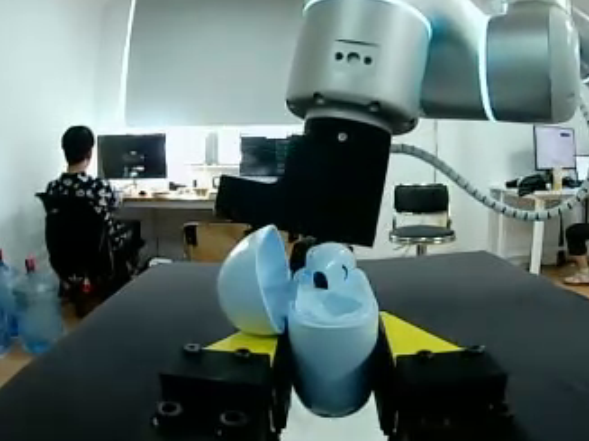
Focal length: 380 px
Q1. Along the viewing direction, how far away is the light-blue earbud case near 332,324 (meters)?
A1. 0.097 meters

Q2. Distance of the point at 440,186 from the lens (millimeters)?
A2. 2006 millimeters

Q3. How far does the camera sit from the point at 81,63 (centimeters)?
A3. 247.9 centimeters

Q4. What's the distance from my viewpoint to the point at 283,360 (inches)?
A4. 4.0 inches

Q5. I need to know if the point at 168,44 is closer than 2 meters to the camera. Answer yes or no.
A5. No

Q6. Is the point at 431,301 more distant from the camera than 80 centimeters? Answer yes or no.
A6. No

